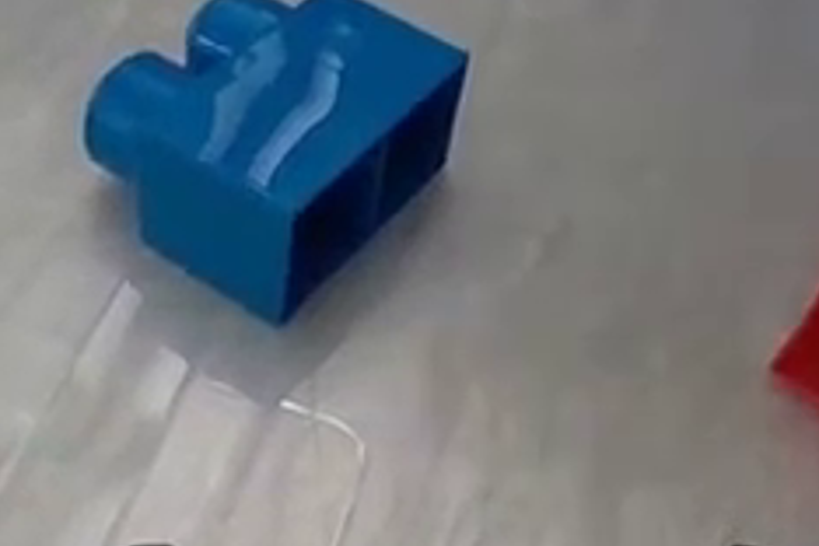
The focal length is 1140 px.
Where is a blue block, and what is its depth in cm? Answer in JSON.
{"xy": [278, 138], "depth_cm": 21.1}
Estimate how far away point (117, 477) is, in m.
0.201
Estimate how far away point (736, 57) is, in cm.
28.9
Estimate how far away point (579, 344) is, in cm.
22.9
